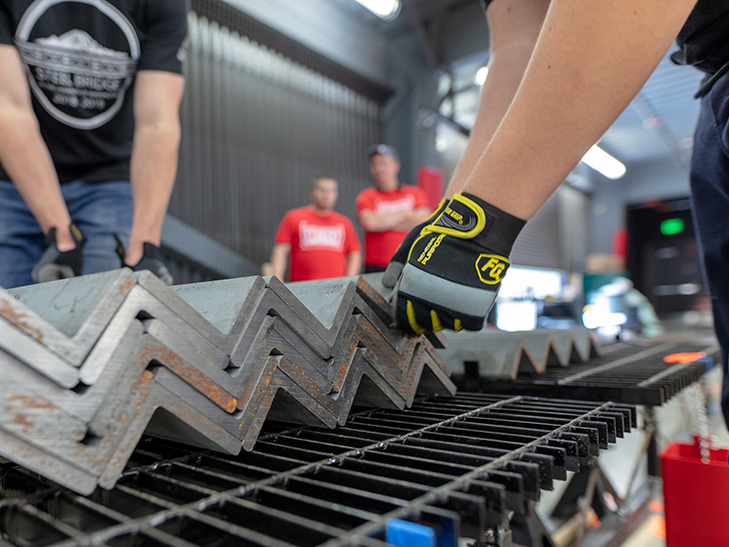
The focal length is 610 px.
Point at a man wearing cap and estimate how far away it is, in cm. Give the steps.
Pixel: (387, 208)
Endpoints: (383, 270), (392, 147)
Apparent size = √((392 − 383)² + (270 − 147)²) = 123 px
Actual size ≈ 72.0 cm
Distance from the camera = focal length × actual size ÷ apparent size = 610 × 72.0 ÷ 123 = 357.1 cm
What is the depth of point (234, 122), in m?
3.883
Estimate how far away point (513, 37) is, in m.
1.130
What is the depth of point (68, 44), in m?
1.427
